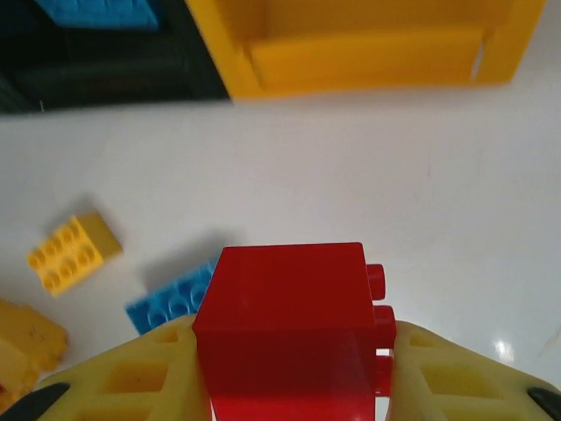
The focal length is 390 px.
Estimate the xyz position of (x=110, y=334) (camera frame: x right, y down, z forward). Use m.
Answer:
(-0.114, 0.083, 0.266)

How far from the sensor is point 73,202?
0.253m

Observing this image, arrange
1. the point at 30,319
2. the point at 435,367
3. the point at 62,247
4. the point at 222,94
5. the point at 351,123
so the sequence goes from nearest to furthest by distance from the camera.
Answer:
the point at 435,367 → the point at 222,94 → the point at 351,123 → the point at 62,247 → the point at 30,319

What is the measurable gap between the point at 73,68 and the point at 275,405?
0.574 feet

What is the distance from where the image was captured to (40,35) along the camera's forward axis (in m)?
0.210

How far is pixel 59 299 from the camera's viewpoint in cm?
27.1

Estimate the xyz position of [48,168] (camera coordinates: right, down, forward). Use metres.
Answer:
(-0.149, -0.027, 0.253)

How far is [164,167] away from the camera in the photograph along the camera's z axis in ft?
0.764

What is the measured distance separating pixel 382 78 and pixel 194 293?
0.483 feet

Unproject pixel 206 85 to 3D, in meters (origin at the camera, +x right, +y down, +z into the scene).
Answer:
(-0.033, -0.057, 0.177)

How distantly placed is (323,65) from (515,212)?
12.0 centimetres

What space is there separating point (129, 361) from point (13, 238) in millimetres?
251

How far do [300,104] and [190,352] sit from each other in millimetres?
157

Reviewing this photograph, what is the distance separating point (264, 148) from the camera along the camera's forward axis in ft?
0.707

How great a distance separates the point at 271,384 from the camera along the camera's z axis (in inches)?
3.41

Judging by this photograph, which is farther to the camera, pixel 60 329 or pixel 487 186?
pixel 60 329

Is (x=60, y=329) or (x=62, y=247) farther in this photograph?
(x=60, y=329)

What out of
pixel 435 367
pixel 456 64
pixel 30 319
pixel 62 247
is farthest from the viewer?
pixel 30 319

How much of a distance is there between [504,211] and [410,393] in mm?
160

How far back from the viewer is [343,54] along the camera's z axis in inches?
6.14

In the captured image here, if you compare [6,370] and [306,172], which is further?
[6,370]

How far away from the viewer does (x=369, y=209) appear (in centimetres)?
20.8

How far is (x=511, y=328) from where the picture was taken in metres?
0.201
